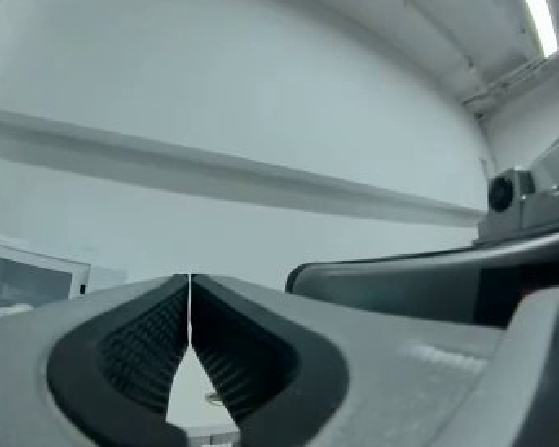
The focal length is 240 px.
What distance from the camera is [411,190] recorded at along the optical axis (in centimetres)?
179.3

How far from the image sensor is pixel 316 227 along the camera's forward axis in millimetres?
1416

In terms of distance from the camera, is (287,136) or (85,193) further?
(287,136)

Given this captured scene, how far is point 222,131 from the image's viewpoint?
3.180 feet

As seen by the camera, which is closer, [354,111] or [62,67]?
[62,67]

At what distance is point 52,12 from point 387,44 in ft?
9.747

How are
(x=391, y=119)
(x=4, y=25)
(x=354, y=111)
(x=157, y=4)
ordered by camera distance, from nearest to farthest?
(x=4, y=25), (x=157, y=4), (x=354, y=111), (x=391, y=119)

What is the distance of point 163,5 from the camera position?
860mm

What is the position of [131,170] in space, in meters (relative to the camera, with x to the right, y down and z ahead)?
(-0.607, -0.202, 0.877)

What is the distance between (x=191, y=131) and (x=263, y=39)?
83.4 centimetres

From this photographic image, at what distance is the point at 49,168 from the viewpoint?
0.675 meters

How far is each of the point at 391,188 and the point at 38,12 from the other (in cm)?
224.9

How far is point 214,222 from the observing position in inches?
42.42

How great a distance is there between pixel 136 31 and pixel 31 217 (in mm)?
973

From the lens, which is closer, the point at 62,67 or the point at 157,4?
the point at 62,67

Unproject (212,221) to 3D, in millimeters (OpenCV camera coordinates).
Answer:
(-289, -4, 1073)

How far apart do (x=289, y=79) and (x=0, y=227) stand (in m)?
1.588

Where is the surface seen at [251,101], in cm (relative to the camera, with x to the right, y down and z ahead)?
(-10.8, -57.3, 108.1)

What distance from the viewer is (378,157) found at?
1.613 meters

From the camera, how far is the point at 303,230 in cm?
136.2

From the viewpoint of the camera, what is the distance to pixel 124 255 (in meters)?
0.846

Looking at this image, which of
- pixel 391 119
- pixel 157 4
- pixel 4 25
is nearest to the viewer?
pixel 4 25

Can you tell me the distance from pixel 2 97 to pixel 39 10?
0.538 meters
